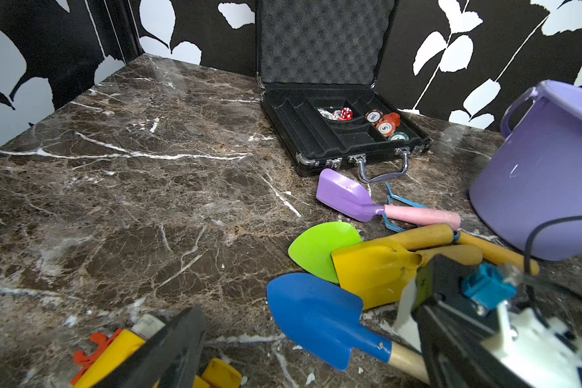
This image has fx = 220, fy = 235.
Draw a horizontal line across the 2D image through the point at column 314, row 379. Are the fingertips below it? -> No.
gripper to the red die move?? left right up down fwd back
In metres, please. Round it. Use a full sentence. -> From the current fingertip position, the red die is reached by moving 0.08 m to the right, 0.02 m up and 0.41 m forward.
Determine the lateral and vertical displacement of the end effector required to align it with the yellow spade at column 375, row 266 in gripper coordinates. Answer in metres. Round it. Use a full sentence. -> To line the gripper up with the yellow spade at column 375, row 266 in its own frame, it should move 0.07 m to the right and 0.09 m down.
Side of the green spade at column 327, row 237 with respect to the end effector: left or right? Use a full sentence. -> In this image, the green spade at column 327, row 237 sits on the gripper's right.
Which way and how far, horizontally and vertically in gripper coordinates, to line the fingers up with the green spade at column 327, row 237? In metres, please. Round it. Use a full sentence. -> The alignment correction needed for the green spade at column 327, row 237 in the gripper frame is 0.02 m to the right and 0.08 m down.
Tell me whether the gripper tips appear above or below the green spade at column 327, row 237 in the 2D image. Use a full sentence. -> In the 2D image, the gripper tips are below the green spade at column 327, row 237.
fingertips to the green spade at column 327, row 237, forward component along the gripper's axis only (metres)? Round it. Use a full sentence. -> The forward offset of the green spade at column 327, row 237 from the gripper's fingertips along the gripper's pointing direction is 0.15 m.
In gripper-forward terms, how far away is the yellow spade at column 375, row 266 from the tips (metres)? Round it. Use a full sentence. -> Projected onto the approach axis, the distance from the fingertips to the yellow spade at column 375, row 266 comes to 0.11 m.
